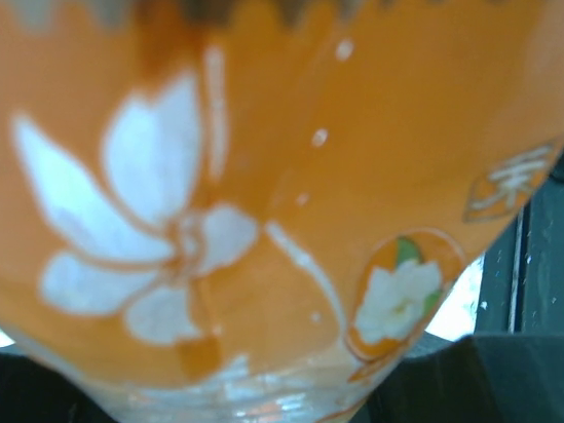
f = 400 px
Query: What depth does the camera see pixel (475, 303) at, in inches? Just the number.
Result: 13
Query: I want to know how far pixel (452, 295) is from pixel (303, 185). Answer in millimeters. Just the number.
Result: 315
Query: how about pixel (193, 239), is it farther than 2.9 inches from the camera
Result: no
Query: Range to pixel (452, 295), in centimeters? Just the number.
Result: 33
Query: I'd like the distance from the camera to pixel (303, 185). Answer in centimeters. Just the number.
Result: 5
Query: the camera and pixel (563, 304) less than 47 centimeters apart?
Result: yes
